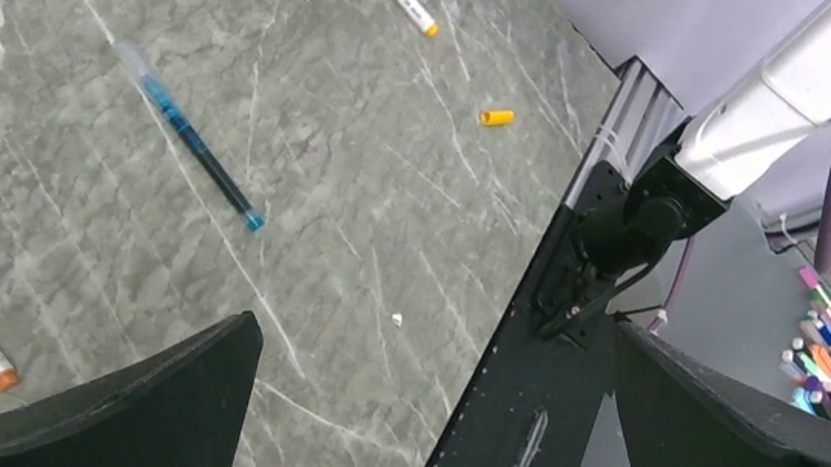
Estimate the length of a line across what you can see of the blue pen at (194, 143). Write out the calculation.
True size: about 14.4 cm
Edge pixels: (120, 42), (257, 228)
Apparent size = sqrt((257 - 120)^2 + (228 - 42)^2) = 231 px
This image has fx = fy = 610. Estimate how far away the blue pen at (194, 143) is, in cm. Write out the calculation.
Distance from the camera = focal length * true size / apparent size = 610 * 14.4 / 231 = 38.0 cm
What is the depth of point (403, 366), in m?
0.423
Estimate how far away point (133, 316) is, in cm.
33.6
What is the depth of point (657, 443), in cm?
11.3
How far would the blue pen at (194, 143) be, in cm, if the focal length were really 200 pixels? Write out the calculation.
Distance from the camera = focal length * true size / apparent size = 200 * 14.4 / 231 = 12.5 cm
